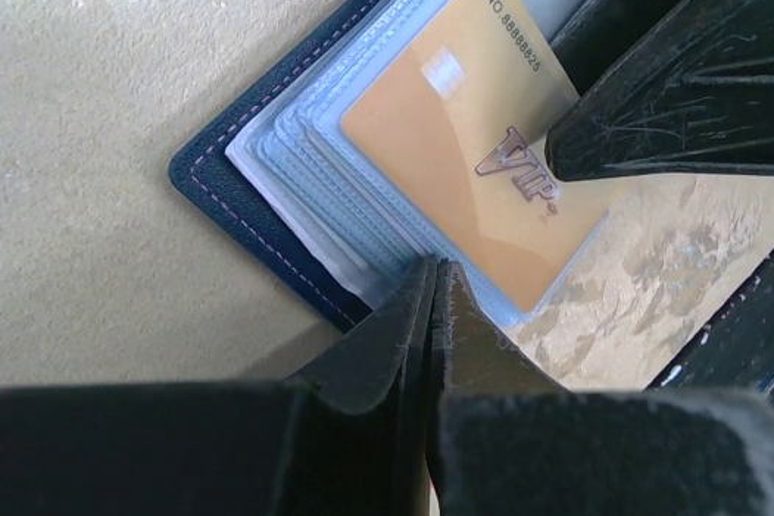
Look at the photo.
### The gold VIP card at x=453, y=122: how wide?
The estimated width of the gold VIP card at x=453, y=122 is 5.2 centimetres.

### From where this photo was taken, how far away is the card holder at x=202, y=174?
The z-distance from the camera to the card holder at x=202, y=174 is 11.8 centimetres.

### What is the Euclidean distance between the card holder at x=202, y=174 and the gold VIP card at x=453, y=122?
The vector from the card holder at x=202, y=174 to the gold VIP card at x=453, y=122 has a length of 5.6 centimetres.

